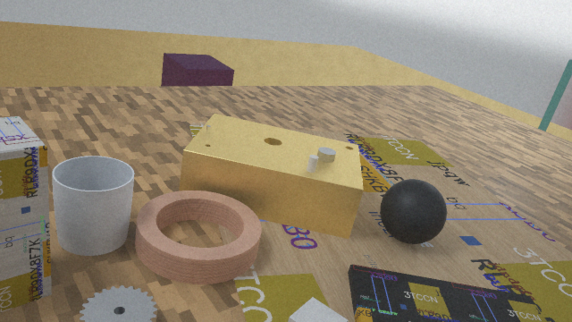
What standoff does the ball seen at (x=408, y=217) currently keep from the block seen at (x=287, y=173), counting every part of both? 27 mm
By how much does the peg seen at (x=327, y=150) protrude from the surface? 9 mm
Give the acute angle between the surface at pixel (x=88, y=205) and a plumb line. 1 deg
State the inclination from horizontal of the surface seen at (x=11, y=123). 0 deg
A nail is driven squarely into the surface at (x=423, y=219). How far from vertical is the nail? 73 deg
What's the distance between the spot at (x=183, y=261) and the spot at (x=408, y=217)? 218 mm
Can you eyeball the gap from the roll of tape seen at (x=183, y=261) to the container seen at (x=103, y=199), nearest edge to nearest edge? 6 mm
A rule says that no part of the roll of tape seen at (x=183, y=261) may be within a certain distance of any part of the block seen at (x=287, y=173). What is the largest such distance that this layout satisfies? 9 mm
